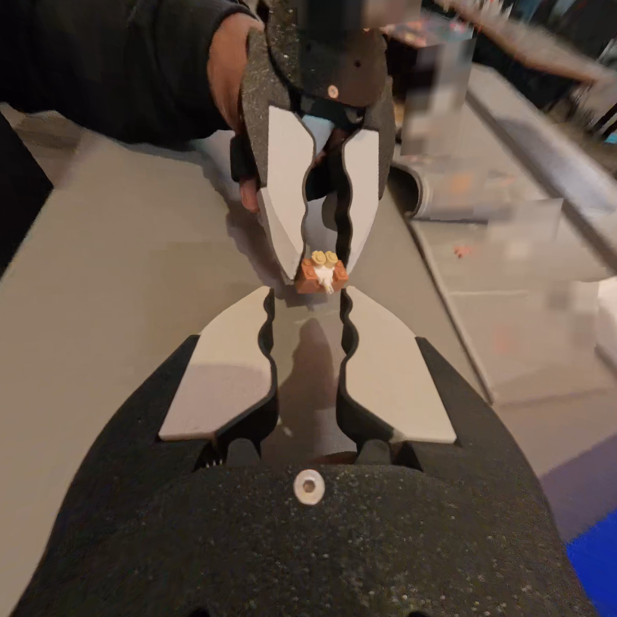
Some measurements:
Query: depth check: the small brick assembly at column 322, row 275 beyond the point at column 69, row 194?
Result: No
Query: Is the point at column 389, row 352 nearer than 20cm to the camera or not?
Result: Yes
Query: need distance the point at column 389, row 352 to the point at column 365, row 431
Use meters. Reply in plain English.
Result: Measured in 3D, the distance from the point at column 389, row 352 to the point at column 365, row 431 is 0.028m.
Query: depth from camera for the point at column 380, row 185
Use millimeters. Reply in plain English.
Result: Seen from the camera, the point at column 380, row 185 lies at a depth of 172mm.
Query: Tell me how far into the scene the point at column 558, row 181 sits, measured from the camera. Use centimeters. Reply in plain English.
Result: The point at column 558, row 181 has a depth from the camera of 40.1cm.
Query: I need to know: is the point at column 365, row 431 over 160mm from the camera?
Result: No
